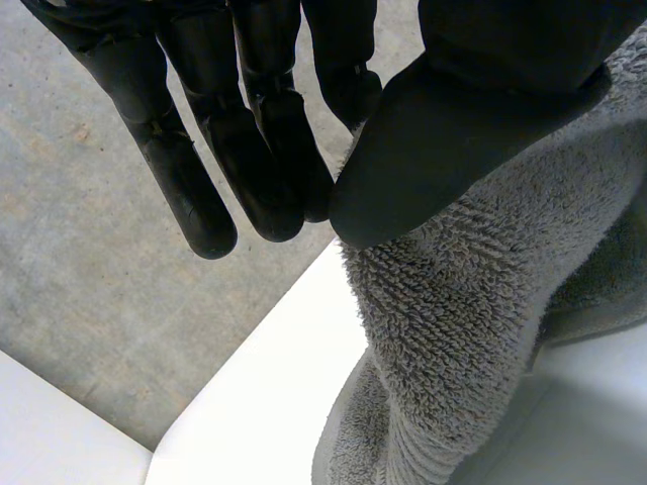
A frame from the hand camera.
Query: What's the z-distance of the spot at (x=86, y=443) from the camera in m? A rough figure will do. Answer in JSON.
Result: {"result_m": 0.55}
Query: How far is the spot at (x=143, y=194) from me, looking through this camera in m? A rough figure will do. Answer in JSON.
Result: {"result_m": 0.64}
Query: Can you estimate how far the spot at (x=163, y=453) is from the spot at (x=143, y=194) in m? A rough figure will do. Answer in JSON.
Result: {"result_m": 0.40}
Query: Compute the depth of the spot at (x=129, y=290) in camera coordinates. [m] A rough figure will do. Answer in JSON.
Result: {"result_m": 0.64}
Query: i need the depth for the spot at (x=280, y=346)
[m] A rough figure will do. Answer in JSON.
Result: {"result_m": 0.52}
